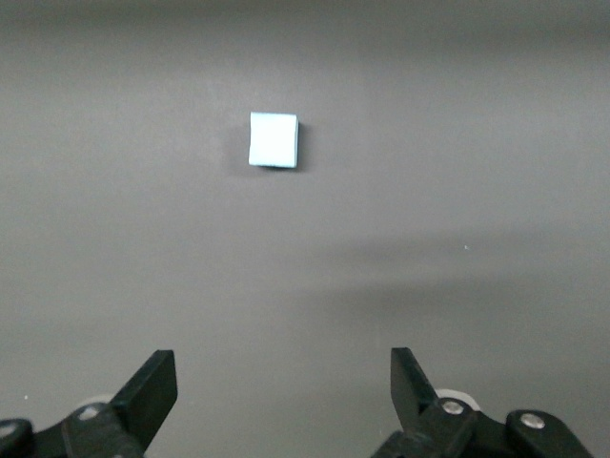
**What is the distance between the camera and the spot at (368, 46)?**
490 millimetres.

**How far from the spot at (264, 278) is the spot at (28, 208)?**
358 millimetres.

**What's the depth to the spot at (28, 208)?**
532 millimetres.

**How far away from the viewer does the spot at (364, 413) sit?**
583 millimetres.

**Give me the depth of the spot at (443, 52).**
490 millimetres.

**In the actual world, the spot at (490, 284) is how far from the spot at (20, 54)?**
733 millimetres.

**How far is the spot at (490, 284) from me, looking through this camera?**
545 millimetres.

